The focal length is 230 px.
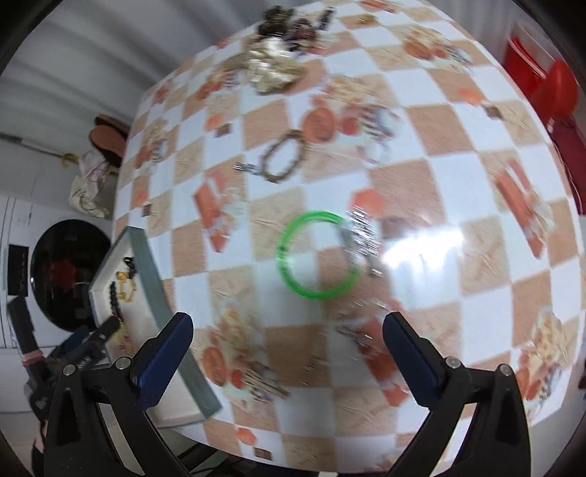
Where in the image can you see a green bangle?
(316, 253)

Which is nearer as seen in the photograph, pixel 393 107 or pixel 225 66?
pixel 393 107

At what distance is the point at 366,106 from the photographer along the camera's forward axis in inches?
7.84

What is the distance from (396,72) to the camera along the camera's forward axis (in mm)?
187

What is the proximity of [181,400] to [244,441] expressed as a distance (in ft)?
0.36

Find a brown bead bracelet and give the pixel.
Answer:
[283, 156]

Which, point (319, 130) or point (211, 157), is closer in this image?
point (319, 130)

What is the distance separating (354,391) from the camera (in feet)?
0.58

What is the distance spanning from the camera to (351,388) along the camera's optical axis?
177 millimetres

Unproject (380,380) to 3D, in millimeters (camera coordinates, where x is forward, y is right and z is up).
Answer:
(169, 86, -119)

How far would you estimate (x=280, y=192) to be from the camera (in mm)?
226

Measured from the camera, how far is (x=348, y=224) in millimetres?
197

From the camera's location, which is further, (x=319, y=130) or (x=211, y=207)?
(x=211, y=207)

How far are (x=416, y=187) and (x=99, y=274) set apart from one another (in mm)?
497

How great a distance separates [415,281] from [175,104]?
0.49 metres

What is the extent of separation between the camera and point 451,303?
0.15 meters

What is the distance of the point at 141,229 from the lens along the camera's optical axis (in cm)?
30.2

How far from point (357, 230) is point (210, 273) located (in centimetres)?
16.8

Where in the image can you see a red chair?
(549, 87)

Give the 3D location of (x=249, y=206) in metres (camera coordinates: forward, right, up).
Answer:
(0.239, -0.041, 0.047)

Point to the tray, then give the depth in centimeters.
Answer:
(147, 253), 28.7 centimeters
